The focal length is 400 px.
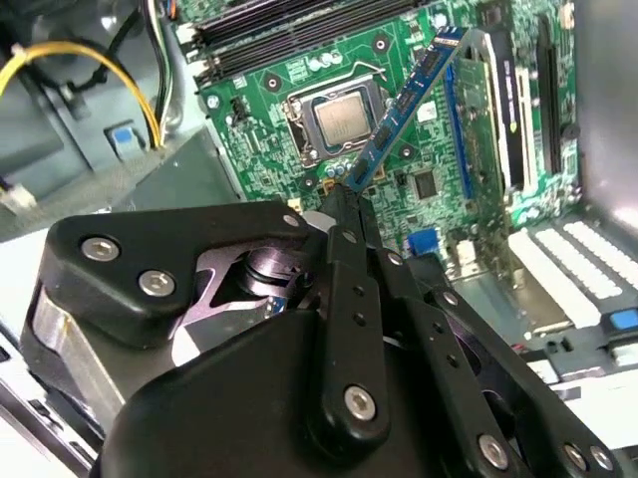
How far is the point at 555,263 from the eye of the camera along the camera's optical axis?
268mm

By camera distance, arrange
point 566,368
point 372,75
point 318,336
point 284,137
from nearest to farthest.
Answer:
point 318,336, point 566,368, point 372,75, point 284,137

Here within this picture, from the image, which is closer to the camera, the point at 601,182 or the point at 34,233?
the point at 34,233

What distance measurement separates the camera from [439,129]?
280 millimetres

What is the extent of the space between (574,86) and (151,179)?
0.903 feet

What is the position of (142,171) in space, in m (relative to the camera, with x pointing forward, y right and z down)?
(0.207, -0.092, -0.034)

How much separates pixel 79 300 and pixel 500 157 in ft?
0.69

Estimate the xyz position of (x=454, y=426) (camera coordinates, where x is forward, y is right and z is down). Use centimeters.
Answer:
(7.0, 2.5, 3.4)

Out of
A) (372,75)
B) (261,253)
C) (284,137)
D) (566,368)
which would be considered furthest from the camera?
(284,137)

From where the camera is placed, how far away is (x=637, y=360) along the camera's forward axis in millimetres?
178

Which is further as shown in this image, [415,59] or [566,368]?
[415,59]

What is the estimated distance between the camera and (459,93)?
0.807 feet

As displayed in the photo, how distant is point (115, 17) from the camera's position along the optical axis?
25.6 cm

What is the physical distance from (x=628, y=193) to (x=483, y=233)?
9.0 cm

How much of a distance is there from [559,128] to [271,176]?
0.21m

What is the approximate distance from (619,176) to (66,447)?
0.36m

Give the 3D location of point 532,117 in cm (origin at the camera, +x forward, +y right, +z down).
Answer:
(26.3, 14.5, -8.0)

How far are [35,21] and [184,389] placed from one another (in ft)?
1.00

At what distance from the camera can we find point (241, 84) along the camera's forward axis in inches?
10.47

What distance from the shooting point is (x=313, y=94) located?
266 millimetres

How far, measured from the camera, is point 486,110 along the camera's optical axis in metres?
0.21

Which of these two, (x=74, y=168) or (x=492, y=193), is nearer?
(x=492, y=193)

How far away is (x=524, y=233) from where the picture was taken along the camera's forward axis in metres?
0.31
